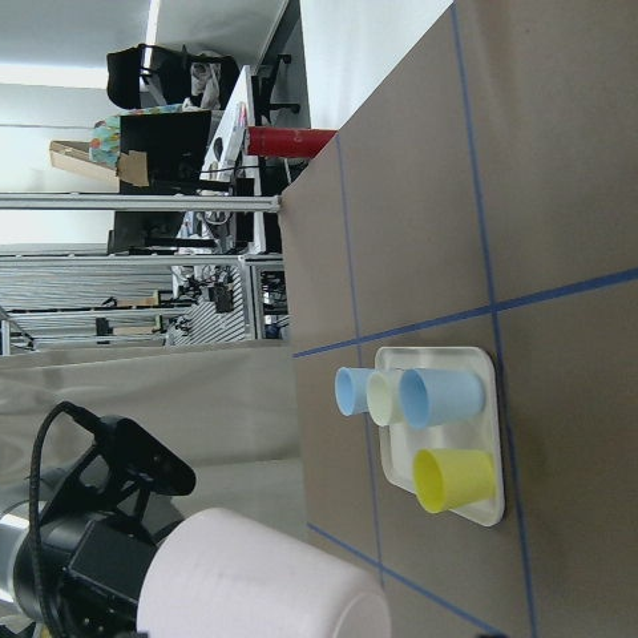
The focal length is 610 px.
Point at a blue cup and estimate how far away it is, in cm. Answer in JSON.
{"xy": [436, 398], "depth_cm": 72.4}
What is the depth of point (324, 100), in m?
1.474
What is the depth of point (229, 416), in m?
2.022
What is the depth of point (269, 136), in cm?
135.1
